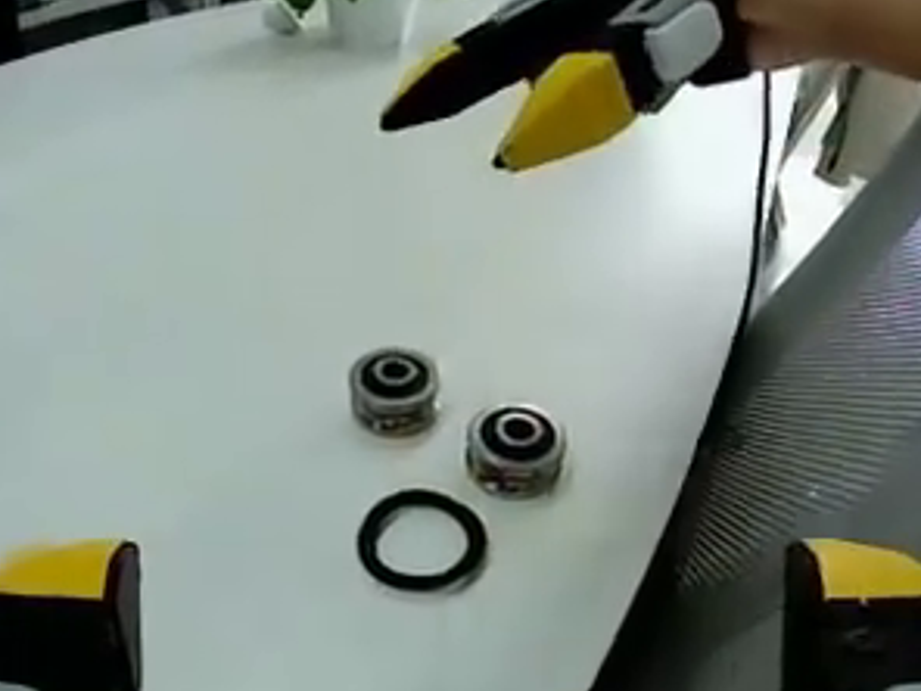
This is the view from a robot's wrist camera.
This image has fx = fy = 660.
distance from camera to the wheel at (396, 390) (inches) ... 11.2
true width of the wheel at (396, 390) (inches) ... 1.5
